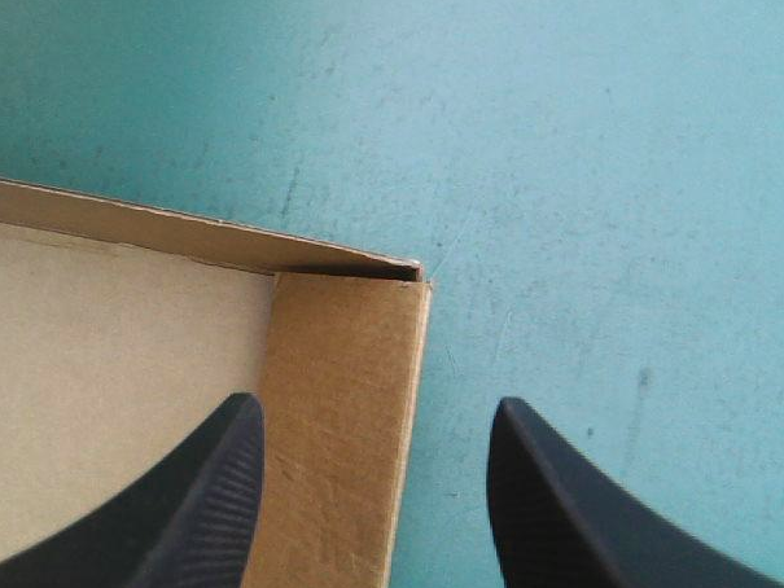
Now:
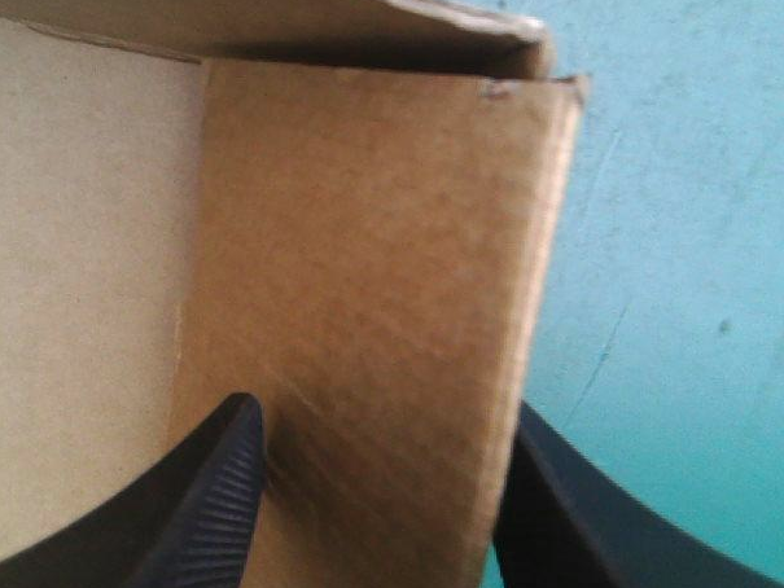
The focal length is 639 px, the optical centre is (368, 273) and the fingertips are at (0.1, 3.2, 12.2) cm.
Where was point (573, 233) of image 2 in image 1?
[489, 371]
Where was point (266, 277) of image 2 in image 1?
[306, 375]
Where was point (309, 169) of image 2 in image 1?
[330, 320]
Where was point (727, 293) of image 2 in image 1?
[589, 410]
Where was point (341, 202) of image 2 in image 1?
[346, 332]
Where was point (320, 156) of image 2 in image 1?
[336, 313]
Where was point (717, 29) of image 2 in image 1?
[560, 256]
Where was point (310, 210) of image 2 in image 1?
[330, 339]
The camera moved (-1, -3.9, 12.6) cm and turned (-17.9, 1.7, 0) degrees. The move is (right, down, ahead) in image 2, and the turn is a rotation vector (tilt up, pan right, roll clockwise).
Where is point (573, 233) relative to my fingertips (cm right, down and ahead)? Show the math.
Match in image 1: (489, 371)
Lens distortion: small
With the camera's turn undone = (489, 371) rotated by (17.9, -1.7, 0) degrees = (469, 170)
Shift in x = 469 - 573 = -104 px
Pixels from centre = 469 - 368 = 101 px
Depth = (focal length * move right - pixels from centre * move ahead) / shift = (639 * (-1) - 101 * 12.6) / (-104) = (-639 - 1272.6) / (-104) = -1911.6 / (-104) = 18.4 cm
Right of the camera = (x - centre x) * depth / focal length = (573 - 368) * 18.4 / 639 = 5.9 cm
Down from the camera = (y - centre y) * depth / focal length = (233 - 273) * 18.4 / 639 = -1.2 cm
From the fingertips = (right, down, depth) - fingertips = (5.9, -1.2, 18.4) - (0.1, 3.2, 12.2) = (5.8, -4.4, 6.2) cm
Is that point where the fingertips would close? no
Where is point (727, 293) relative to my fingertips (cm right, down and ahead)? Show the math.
Match in image 1: (589, 410)
Lens distortion: small
With the camera's turn undone = (589, 410) rotated by (17.9, -1.7, 0) degrees = (564, 208)
Shift in x = 564 - 727 = -163 px
Pixels from centre = 564 - 368 = 196 px
Depth = (focal length * move right - pixels from centre * move ahead) / shift = (639 * (-1) - 196 * 12.6) / (-163) = (-639 - 2469.6) / (-163) = -3108.6 / (-163) = 19.1 cm
Right of the camera = (x - centre x) * depth / focal length = (727 - 368) * 19.1 / 639 = 10.7 cm
Down from the camera = (y - centre y) * depth / focal length = (293 - 273) * 19.1 / 639 = 0.6 cm
From the fingertips = (right, down, depth) - fingertips = (10.7, 0.6, 19.1) - (0.1, 3.2, 12.2) = (10.6, -2.6, 6.9) cm
Is that point where the fingertips would close? no
